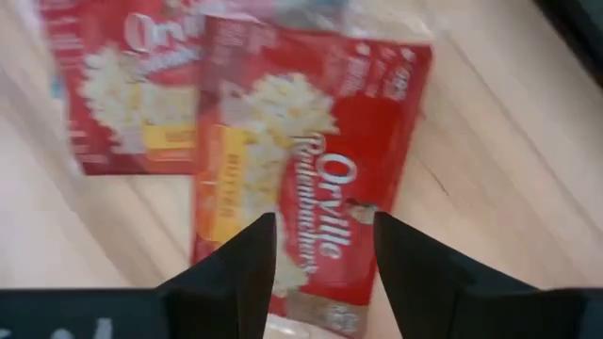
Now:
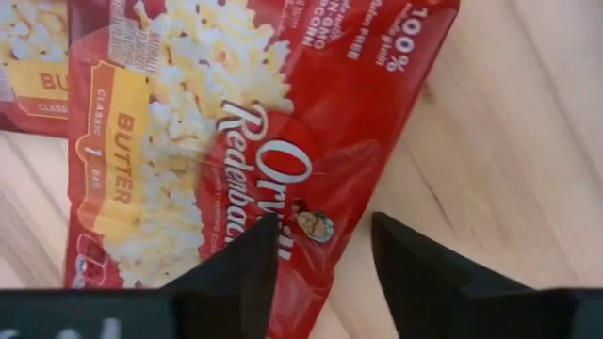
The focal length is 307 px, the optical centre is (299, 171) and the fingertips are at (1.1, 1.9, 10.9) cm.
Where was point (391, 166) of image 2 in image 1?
[409, 165]
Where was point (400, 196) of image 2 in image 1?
[418, 187]
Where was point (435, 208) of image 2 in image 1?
[443, 193]
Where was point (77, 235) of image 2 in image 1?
[198, 244]
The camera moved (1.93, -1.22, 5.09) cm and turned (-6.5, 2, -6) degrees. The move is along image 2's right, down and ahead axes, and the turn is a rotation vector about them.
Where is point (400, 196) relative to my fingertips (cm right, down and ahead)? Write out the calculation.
Same point in image 1: (418, 187)
Lens distortion: small
Corrected for the turn = (418, 187) rotated by (6.5, -2, 6) degrees = (405, 164)
Disparity in y = 164 - 196 = -32 px
Pixels from centre = 164 - 171 = -7 px
Depth = (focal length × move down - pixels from centre × move ahead) / disparity = (307 × (-1.22) - (-7) × 5.09) / (-32) = (-374.54 - (-35.63)) / (-32) = -338.91 / (-32) = 10.6 cm
Right of the camera = (x - centre x) × depth / focal length = (400 - 299) × 10.6 / 307 = 3.5 cm
Down from the camera = (y - centre y) × depth / focal length = (196 - 171) × 10.6 / 307 = 0.9 cm
From the fingertips = (right, down, depth) - fingertips = (3.5, 0.9, 10.6) - (1.1, 1.9, 10.9) = (2.4, -1.0, -0.3) cm
If I closed now, would that point be between the fingertips? maybe
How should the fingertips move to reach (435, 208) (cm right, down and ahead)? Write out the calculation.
Same point in image 1: (443, 193)
Lens distortion: small
Corrected for the turn = (443, 193) rotated by (6.5, -2, 6) degrees = (428, 172)
Disparity in y = 172 - 208 = -36 px
Pixels from centre = 172 - 171 = 1 px
Depth = (focal length × move down - pixels from centre × move ahead) / disparity = (307 × (-1.22) - 1 × 5.09) / (-36) = (-374.54 - 5.09) / (-36) = -379.63 / (-36) = 10.5 cm
Right of the camera = (x - centre x) × depth / focal length = (435 - 299) × 10.5 / 307 = 4.7 cm
Down from the camera = (y - centre y) × depth / focal length = (208 - 171) × 10.5 / 307 = 1.3 cm
From the fingertips = (right, down, depth) - fingertips = (4.7, 1.3, 10.5) - (1.1, 1.9, 10.9) = (3.6, -0.6, -0.4) cm
If I closed now, would that point be between the fingertips? maybe
